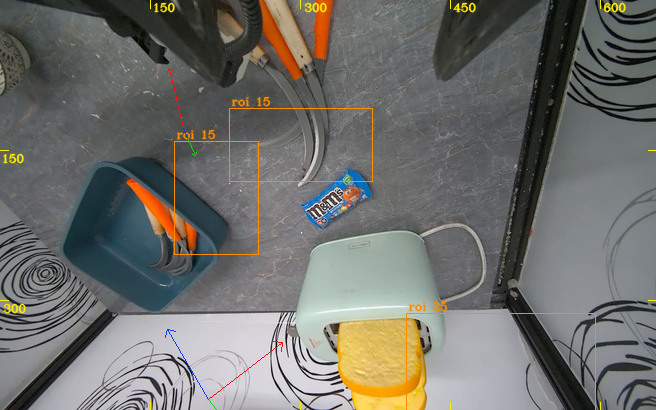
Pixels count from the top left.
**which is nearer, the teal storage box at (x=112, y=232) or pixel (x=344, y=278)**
Pixel (x=344, y=278) is closer.

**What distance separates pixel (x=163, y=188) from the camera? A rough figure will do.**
401 millimeters or so.

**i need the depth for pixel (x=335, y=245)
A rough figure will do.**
It's about 435 millimeters away.

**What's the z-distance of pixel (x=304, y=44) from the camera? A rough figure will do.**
It's 300 millimeters away.

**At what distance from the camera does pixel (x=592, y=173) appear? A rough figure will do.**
Roughly 314 millimeters from the viewpoint.

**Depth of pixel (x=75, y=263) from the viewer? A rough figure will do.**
I'd say 516 millimeters.

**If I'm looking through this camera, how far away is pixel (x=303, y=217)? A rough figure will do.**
About 455 millimeters.

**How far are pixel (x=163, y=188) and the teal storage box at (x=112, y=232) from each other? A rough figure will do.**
Straight line: 286 millimeters.

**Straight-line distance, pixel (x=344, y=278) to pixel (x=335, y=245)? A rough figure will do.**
approx 80 millimeters

